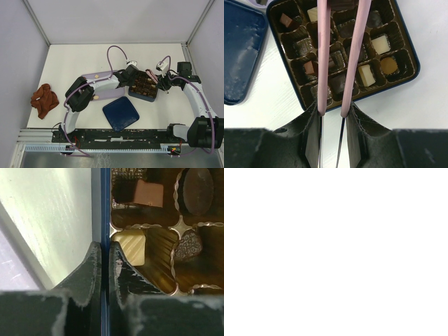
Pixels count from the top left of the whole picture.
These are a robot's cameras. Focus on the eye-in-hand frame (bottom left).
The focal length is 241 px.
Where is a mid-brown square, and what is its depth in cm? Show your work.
Pixel: (148, 193)
Endpoints: (147, 204), (151, 182)
Size in pixels = √((151 − 147)² + (204 − 182)²) = 22 px
True size ≈ 1.3 cm
Distance from the camera = focal length × true size ÷ size in pixels = 241 × 1.3 ÷ 22 = 14.2 cm
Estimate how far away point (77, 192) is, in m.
0.176
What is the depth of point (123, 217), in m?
0.154
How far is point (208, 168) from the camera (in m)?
0.163
